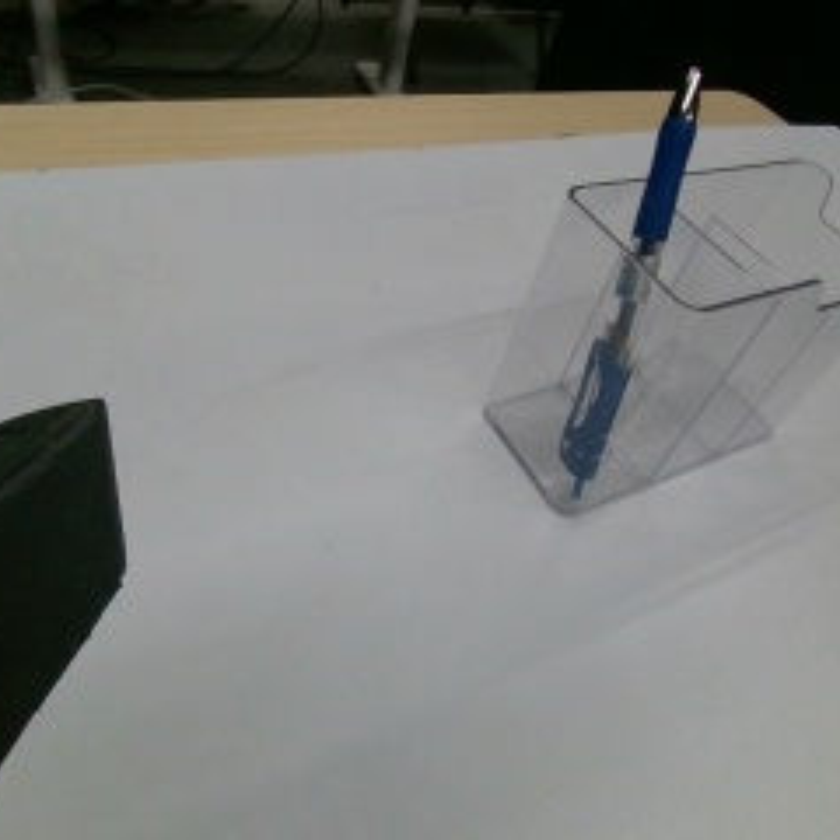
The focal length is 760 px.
Suppose someone pokes the organiser located at 733,260 so it slides left in the picture; does it go away from the centre or toward the centre of the frame? -> toward the centre
Pushing the organiser located at 733,260 from its right side in the image, would it travel toward the edge or the middle of the photo? -> the middle
